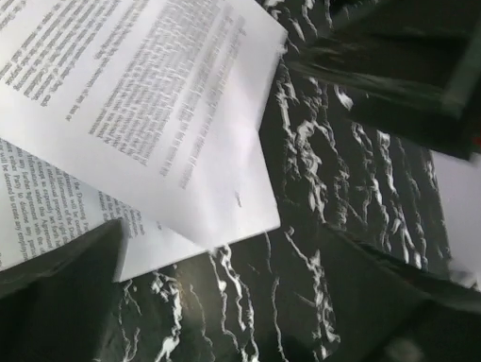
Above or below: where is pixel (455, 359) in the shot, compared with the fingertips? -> below
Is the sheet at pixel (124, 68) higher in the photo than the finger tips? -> yes
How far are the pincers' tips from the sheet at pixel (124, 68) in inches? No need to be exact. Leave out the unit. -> 6
